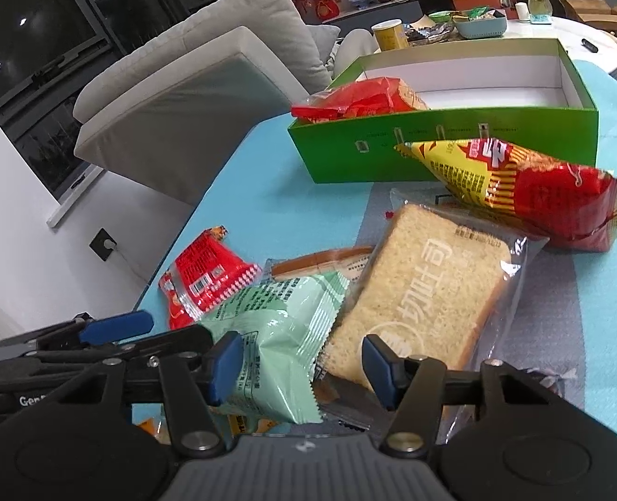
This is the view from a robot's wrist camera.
[request] From this vantage point, how far off is the spot at pixel <372, 262> (inches)? A rough figure will do.
[reply] 8 inches
[request] Do you think the spot at pixel <378, 93> or the spot at pixel <232, 146> is closer to the camera?
[reply] the spot at pixel <378, 93>
[request] In terms of distance to the camera, which is greater: the spot at pixel <424, 30> or the spot at pixel <475, 141>?
[reply] the spot at pixel <424, 30>
[request] Judging by depth only, is the spot at pixel <61, 33> nearer to the viewer than the spot at pixel <101, 111>? Return a boolean.
[reply] false
[request] How far does the spot at pixel <475, 141> sit from the spot at pixel <378, 93> (inches)? A rough figure will do.
[reply] 5 inches
[request] how far is it the spot at pixel <232, 146> to the spot at pixel <61, 33>
(Unit: inches) A rough figure will do.
[reply] 41 inches
